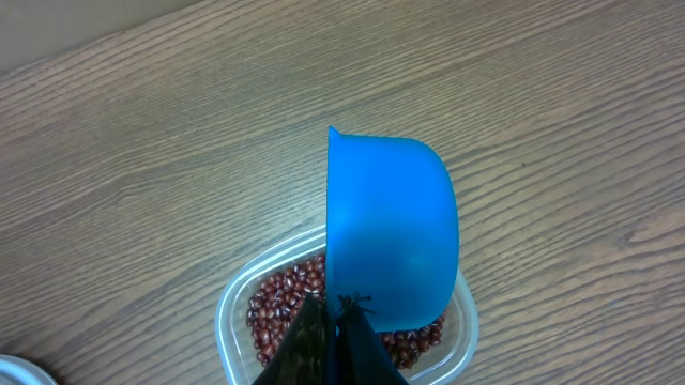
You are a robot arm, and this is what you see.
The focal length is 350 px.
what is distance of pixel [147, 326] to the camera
286 millimeters
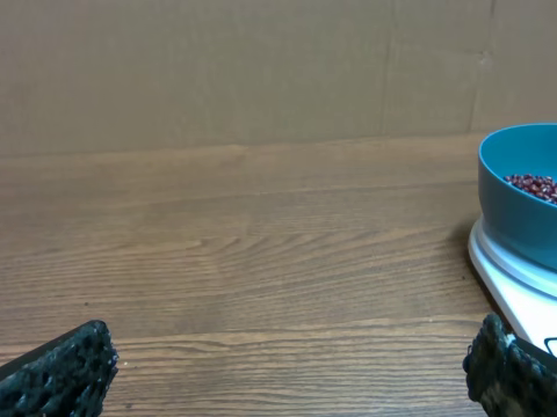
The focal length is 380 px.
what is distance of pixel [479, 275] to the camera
313 millimeters
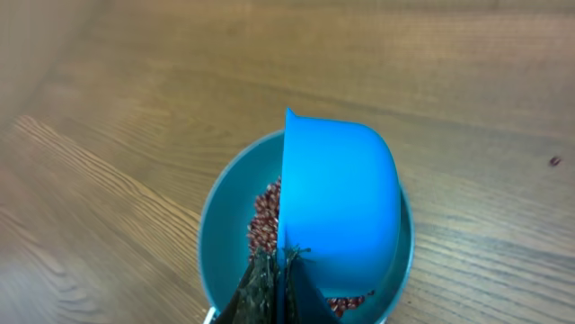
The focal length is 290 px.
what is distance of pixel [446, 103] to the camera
319 millimeters
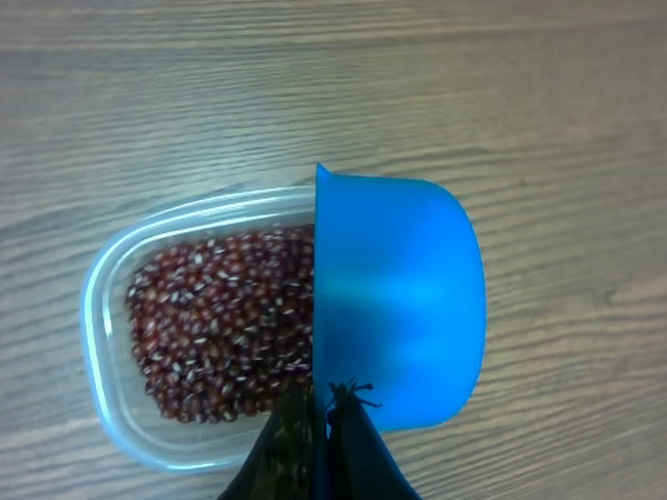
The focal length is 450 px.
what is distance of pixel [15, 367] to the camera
246 millimeters
